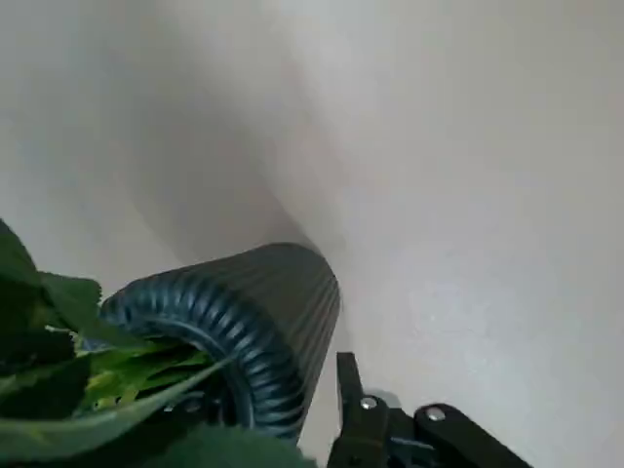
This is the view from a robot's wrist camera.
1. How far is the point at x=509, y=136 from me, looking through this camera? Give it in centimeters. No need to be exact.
29
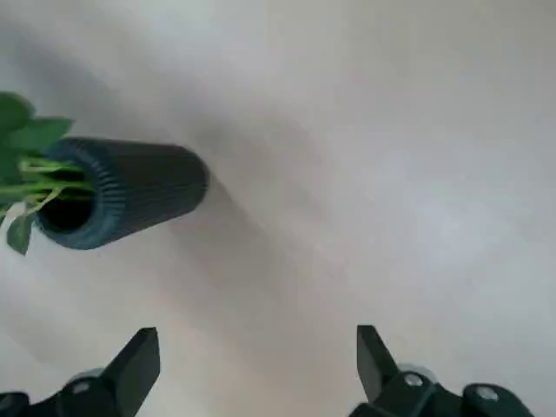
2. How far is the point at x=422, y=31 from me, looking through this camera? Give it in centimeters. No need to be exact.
37
